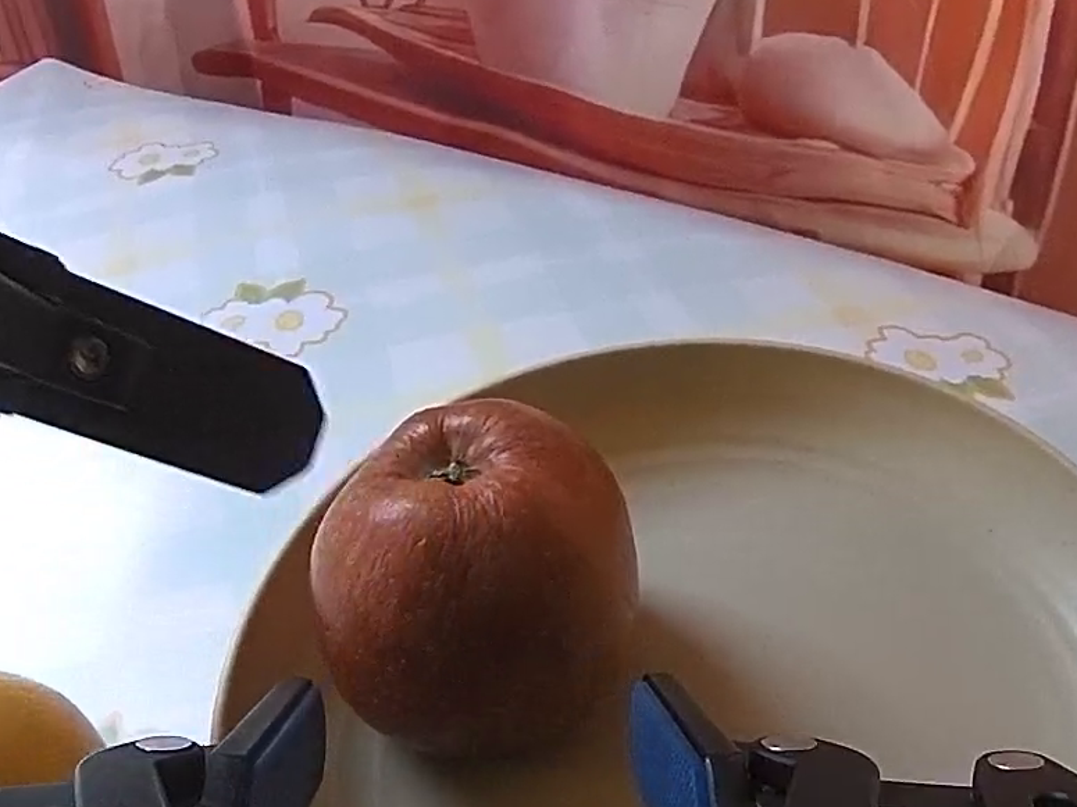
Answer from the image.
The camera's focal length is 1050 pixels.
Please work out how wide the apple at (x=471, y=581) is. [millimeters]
59 mm, roughly.
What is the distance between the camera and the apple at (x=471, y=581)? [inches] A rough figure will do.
It's about 7 in away.
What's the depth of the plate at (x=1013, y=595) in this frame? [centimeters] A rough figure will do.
The depth is 21 cm.
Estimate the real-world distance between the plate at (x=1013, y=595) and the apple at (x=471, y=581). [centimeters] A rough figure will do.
Looks like 13 cm.
